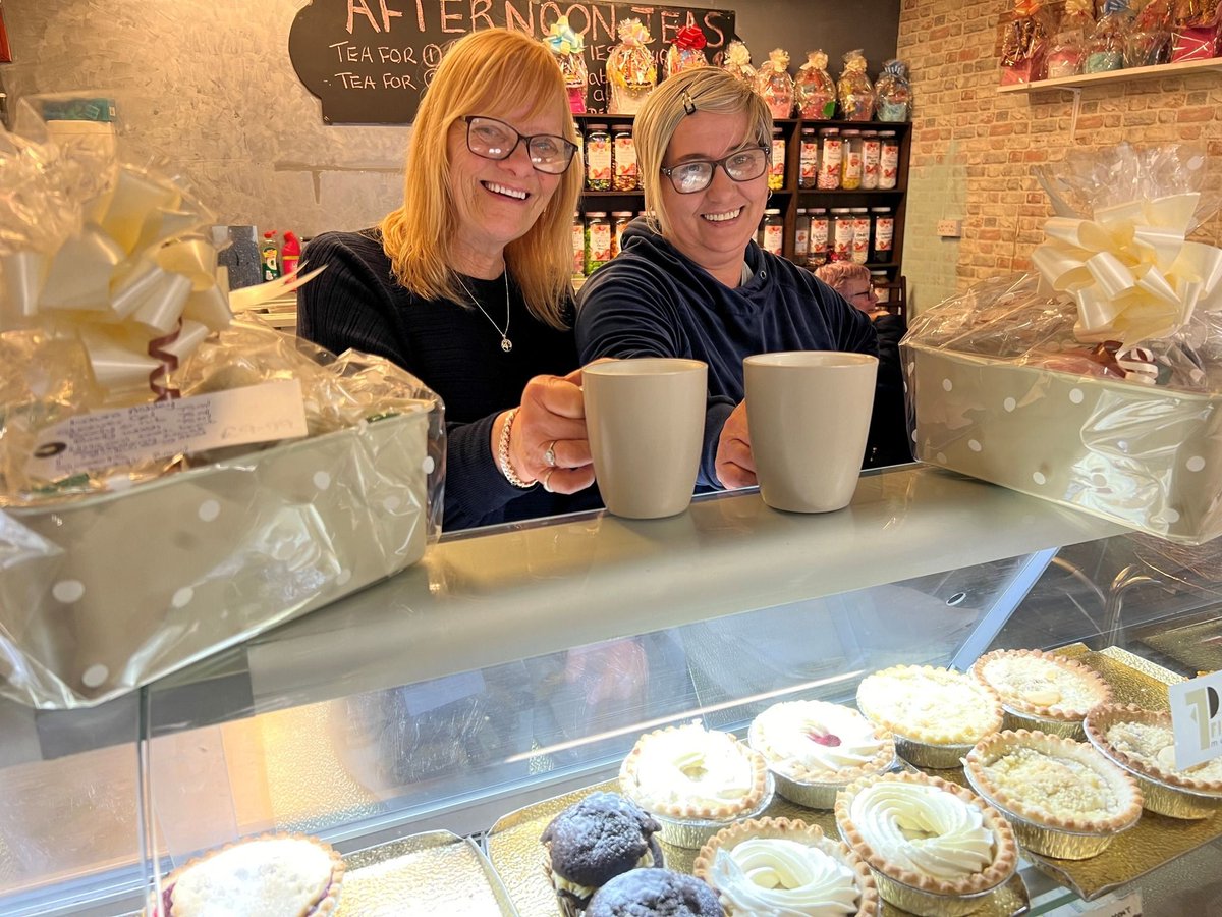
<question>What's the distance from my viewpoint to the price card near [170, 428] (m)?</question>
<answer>0.611</answer>
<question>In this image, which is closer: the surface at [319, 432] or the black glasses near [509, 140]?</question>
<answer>surface at [319, 432]</answer>
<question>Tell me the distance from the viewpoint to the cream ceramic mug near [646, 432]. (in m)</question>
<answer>0.780</answer>
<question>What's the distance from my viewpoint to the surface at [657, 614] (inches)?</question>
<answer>28.2</answer>
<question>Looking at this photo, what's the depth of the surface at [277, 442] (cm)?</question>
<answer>64.5</answer>
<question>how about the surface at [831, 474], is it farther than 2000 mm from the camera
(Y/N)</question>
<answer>N</answer>
